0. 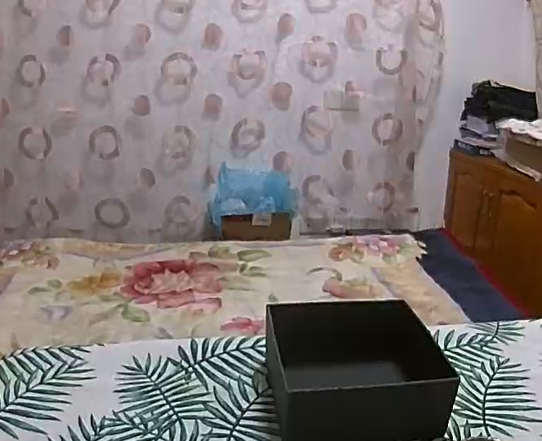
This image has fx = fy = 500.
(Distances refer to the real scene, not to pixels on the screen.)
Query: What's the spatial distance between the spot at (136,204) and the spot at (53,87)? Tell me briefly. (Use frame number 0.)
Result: Close to 0.65 metres.
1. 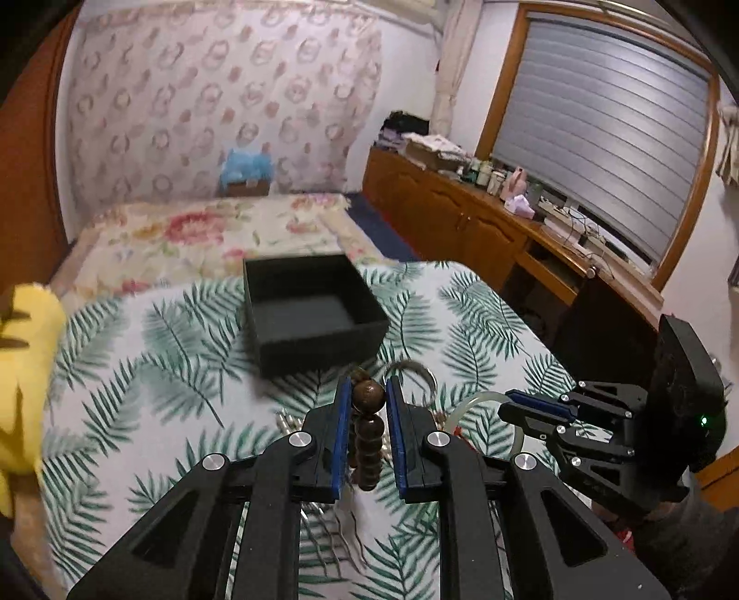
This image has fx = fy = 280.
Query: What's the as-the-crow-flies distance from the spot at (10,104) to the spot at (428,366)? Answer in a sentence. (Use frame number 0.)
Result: It comes to 2.13 metres.
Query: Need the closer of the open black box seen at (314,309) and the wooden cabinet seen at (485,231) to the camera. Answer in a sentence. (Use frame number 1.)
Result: The nearer one is the open black box.
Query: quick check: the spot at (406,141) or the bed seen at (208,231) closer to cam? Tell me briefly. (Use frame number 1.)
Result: The bed seen at (208,231).
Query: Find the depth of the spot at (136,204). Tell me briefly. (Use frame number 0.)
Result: About 2.20 metres.
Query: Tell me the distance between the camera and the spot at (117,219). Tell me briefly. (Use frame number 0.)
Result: 2.19 metres, roughly.
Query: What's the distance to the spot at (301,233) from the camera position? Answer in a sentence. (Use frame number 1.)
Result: It's about 1.08 metres away.
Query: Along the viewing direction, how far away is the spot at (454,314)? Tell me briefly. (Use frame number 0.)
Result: 1.16 metres or so.
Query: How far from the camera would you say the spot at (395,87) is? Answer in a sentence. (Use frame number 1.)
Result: I'd estimate 1.72 metres.
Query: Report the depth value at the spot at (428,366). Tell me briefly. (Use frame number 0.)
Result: Approximately 0.38 metres.
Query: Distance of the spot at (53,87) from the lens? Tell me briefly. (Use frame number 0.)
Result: 1.99 metres or so.
